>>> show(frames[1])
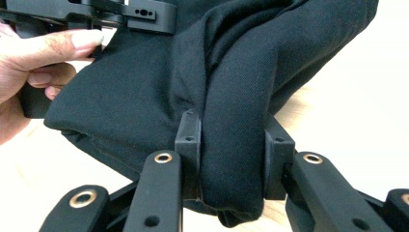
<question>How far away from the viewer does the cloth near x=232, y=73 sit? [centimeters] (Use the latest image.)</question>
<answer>The camera is separated from the cloth near x=232, y=73 by 8.5 centimetres.</answer>
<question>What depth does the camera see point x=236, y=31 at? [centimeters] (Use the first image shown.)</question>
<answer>The camera sees point x=236, y=31 at a depth of 9.7 centimetres.</answer>
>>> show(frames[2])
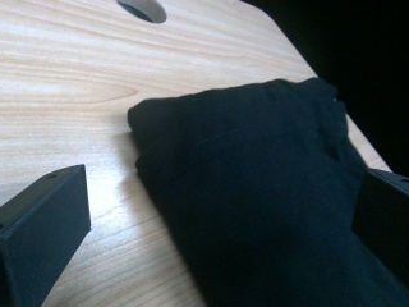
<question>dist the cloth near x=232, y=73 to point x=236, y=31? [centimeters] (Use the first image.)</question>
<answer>The direct distance between the cloth near x=232, y=73 and point x=236, y=31 works out to 2.6 centimetres.</answer>
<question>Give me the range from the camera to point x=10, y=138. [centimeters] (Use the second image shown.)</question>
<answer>Point x=10, y=138 lies at roughly 10.7 centimetres from the camera.</answer>
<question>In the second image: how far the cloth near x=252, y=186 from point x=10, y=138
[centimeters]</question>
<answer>The cloth near x=252, y=186 and point x=10, y=138 are 10.0 centimetres apart.</answer>
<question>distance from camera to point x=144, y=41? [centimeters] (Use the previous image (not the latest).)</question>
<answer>From the lens, point x=144, y=41 is about 16.7 centimetres away.</answer>
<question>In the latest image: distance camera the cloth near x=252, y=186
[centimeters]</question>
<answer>The cloth near x=252, y=186 has a depth from the camera of 11.4 centimetres.</answer>
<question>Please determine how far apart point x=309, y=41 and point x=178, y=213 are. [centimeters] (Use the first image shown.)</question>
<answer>The estimated distance from point x=178, y=213 to point x=309, y=41 is 8.9 centimetres.</answer>
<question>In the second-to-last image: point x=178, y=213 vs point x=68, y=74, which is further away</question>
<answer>Checking point x=178, y=213 against point x=68, y=74, the farther from the camera turns out to be point x=68, y=74.</answer>
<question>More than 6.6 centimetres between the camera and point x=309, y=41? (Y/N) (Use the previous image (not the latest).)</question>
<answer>Y</answer>
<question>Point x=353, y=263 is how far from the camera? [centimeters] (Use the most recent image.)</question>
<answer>In camera coordinates, point x=353, y=263 has a depth of 10.5 centimetres.</answer>
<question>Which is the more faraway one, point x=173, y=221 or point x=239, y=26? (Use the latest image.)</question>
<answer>Of the two, point x=173, y=221 and point x=239, y=26, the farther is point x=239, y=26.</answer>
